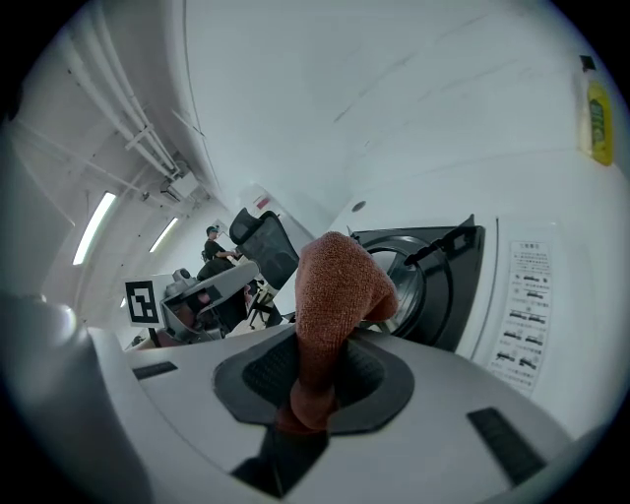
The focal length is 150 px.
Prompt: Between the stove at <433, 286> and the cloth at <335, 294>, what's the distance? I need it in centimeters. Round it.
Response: About 11 cm

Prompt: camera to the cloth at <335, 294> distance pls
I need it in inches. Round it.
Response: About 3 in

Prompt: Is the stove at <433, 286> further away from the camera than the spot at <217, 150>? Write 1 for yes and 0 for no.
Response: 0

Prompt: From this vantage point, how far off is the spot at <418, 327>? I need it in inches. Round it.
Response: About 4 in

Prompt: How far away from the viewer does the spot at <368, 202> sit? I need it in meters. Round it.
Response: About 0.54 m

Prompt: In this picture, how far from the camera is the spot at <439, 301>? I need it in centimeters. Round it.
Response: About 11 cm

